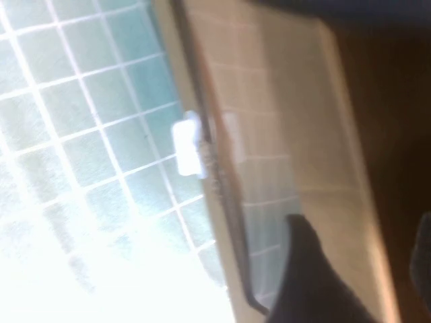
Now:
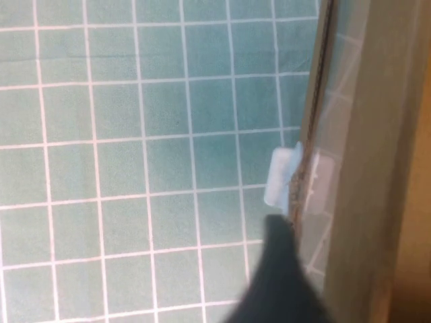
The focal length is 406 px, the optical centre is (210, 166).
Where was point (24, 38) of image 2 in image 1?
out of view
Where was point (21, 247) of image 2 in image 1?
out of view
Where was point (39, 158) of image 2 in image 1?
out of view
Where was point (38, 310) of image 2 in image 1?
out of view
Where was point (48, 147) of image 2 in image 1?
out of view
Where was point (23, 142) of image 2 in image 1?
out of view
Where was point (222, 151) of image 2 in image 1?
out of view
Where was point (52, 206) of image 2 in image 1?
out of view
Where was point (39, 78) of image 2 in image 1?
out of view
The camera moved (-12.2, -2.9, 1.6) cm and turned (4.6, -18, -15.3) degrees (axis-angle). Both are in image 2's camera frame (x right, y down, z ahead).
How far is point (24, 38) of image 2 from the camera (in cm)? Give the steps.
Same point in image 1: out of view, so can't triangulate
Estimated depth: about 34.0 cm
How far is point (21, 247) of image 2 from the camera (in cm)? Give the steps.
Same point in image 1: out of view, so can't triangulate
Estimated depth: about 33.3 cm
